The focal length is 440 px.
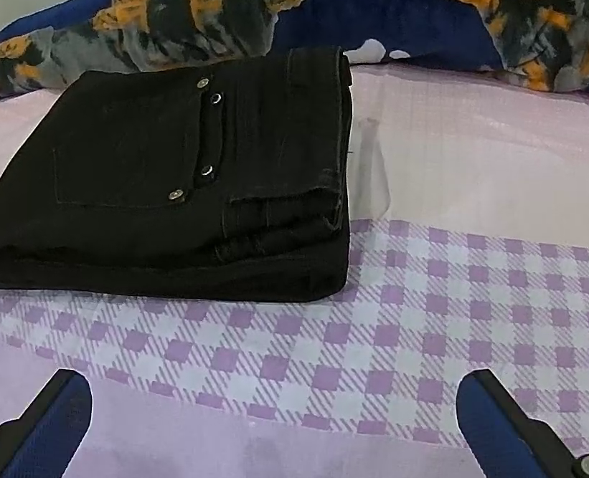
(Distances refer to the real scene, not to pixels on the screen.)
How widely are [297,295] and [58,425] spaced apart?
0.162 metres

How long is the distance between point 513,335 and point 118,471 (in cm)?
21.0

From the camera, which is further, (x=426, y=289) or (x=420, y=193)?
(x=420, y=193)

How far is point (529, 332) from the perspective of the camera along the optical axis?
21.4cm

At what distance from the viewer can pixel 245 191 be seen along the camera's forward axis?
0.772ft

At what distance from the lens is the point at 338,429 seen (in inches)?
7.30

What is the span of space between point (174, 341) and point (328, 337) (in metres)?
0.080

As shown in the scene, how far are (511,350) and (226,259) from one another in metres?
0.159

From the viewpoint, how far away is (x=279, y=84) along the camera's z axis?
28.6cm

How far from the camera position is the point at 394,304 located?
232 mm

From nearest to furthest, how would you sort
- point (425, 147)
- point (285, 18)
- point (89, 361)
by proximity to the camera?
point (89, 361)
point (425, 147)
point (285, 18)

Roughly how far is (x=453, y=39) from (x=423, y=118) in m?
0.103

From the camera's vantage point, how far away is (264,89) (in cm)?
28.8

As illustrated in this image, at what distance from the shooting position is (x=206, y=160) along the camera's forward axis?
268mm

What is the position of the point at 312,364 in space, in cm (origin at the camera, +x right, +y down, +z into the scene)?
(0.9, 6.0, 20.9)

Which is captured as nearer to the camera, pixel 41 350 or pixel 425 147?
pixel 41 350

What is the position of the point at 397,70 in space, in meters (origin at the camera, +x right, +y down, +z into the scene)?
(0.108, -0.175, 0.432)

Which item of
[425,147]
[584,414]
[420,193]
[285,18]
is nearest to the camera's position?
[584,414]

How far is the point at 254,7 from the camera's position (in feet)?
1.307

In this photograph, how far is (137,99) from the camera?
32.7 cm

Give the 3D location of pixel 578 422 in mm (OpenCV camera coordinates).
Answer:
(142, 90, 174)

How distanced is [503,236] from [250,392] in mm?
186

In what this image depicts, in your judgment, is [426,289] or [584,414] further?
[426,289]
